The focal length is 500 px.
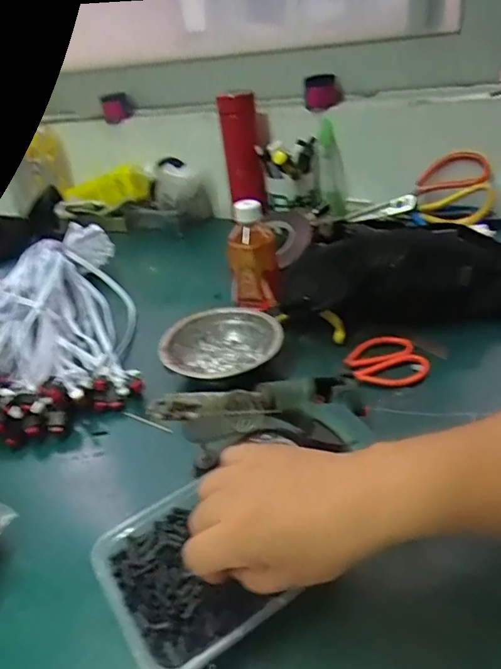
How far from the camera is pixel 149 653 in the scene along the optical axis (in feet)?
0.91

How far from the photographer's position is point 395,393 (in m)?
0.48

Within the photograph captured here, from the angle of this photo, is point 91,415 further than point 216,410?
Yes

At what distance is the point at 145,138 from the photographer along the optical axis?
87.9 centimetres

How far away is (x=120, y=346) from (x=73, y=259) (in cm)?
16.4

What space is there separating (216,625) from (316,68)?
0.70m

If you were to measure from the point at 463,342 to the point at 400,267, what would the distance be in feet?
0.36

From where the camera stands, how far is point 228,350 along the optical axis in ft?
1.78

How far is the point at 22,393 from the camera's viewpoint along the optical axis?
49.2 centimetres

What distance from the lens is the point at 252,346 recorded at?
55.8cm

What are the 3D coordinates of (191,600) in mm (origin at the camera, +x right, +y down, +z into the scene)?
(-36, 161, 304)

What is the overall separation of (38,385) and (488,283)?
0.49 metres

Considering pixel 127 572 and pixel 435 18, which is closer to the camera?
pixel 127 572

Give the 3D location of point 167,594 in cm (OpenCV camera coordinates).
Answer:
(-5.1, 16.0, 30.9)

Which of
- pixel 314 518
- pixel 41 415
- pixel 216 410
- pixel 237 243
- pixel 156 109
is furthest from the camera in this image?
pixel 156 109

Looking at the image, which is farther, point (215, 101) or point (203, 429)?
point (215, 101)

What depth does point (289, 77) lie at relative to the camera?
73.1 centimetres

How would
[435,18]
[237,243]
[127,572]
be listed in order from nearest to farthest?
[127,572]
[237,243]
[435,18]

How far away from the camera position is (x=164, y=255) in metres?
0.88

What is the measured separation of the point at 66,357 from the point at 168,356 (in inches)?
4.62

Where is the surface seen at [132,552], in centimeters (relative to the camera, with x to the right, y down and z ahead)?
(-7.9, 14.6, 33.6)

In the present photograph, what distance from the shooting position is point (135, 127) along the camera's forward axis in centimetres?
87.6

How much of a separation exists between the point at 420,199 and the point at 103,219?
1.765 feet
